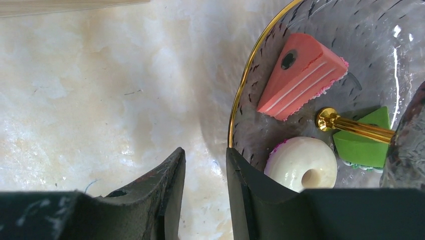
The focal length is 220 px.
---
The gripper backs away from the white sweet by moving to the left.
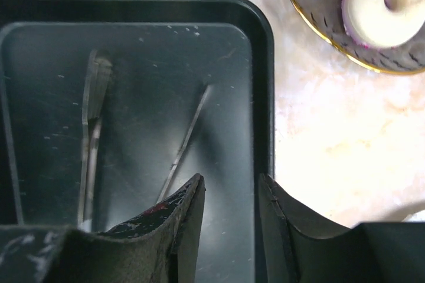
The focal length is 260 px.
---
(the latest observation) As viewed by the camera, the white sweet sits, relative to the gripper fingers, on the right.
